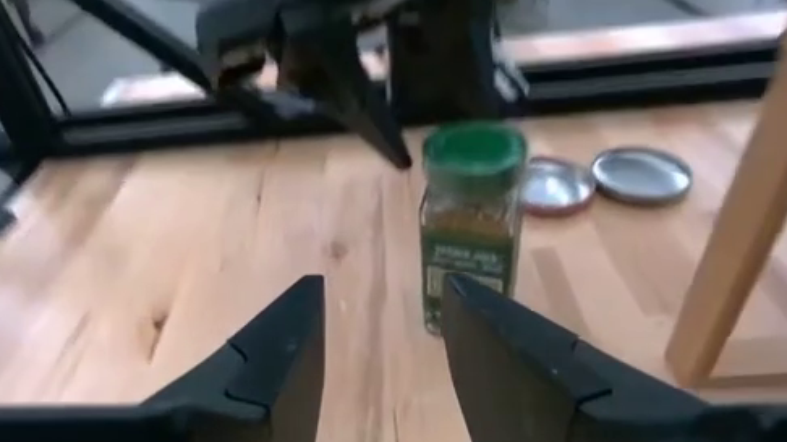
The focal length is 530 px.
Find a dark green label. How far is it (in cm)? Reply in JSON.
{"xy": [478, 259], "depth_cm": 23.0}
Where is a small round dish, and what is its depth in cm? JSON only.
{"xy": [645, 178], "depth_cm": 35.2}
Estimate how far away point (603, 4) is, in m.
2.602
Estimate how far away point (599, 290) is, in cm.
29.0
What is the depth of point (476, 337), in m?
0.087
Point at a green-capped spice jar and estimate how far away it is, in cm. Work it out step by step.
Position in the image: (475, 151)
Edge pixels: (421, 225), (518, 230)
Size in pixels = √((518 − 421)² + (230 − 225)²) = 97 px
Actual size ≈ 4.1 cm
Distance from the camera = focal length × actual size ÷ size in pixels = 530 × 4.1 ÷ 97 = 22.4 cm
